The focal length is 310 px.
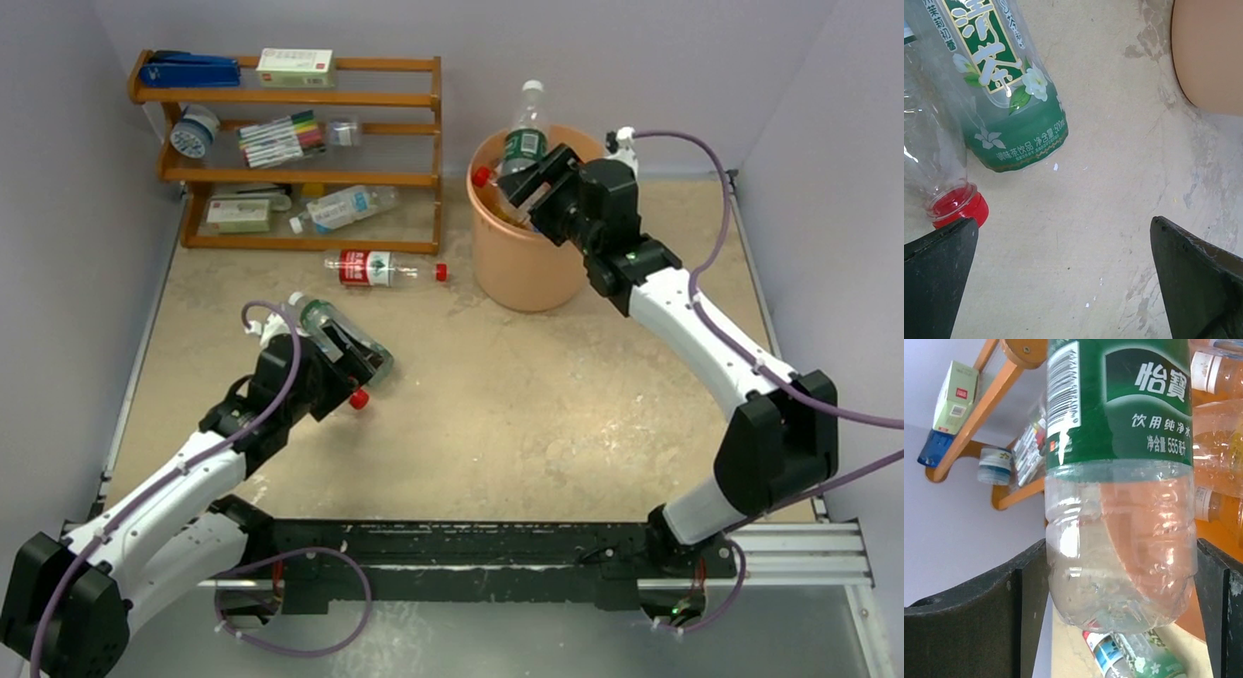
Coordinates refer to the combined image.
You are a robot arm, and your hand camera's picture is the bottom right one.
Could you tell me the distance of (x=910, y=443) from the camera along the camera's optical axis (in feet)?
2.394

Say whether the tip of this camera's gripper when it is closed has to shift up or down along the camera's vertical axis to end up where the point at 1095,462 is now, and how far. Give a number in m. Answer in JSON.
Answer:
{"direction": "up", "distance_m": 0.033}

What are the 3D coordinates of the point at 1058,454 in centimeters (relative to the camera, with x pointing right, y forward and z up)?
(-0.5, 11.2, 1.9)

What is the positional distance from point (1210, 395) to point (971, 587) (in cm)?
20.8

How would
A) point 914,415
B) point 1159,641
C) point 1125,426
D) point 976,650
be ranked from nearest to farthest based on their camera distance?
point 976,650
point 1125,426
point 1159,641
point 914,415

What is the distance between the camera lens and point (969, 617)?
7.5 centimetres

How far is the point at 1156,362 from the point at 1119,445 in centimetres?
3.2

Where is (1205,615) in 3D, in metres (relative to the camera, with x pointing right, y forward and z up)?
(0.055, 0.121, -0.045)

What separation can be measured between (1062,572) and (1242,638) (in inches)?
2.54

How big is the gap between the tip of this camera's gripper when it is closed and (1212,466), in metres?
0.090

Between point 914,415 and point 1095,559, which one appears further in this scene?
point 914,415

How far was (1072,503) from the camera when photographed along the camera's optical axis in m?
0.111

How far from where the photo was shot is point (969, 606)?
0.253ft

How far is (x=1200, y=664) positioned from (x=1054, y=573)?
0.381 metres

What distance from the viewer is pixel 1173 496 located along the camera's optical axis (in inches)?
4.17

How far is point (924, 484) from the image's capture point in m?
0.727

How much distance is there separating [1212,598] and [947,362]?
537 mm

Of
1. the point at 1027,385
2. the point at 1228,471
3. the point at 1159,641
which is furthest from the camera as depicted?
the point at 1027,385

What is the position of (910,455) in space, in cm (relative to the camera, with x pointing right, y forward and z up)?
(-34.6, 72.5, 11.4)

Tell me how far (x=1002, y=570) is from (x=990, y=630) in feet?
0.086

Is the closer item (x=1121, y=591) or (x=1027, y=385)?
(x=1121, y=591)

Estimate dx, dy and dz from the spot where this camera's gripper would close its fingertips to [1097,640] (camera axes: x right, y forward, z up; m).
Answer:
(0.017, 0.362, -0.204)

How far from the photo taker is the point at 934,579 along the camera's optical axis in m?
0.701

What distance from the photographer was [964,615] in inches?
2.89

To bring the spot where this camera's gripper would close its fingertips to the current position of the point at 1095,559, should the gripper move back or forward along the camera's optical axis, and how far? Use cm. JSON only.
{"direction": "back", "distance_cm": 3.9}

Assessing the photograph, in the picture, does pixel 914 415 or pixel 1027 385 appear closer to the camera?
pixel 1027 385

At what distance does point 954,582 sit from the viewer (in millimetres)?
718
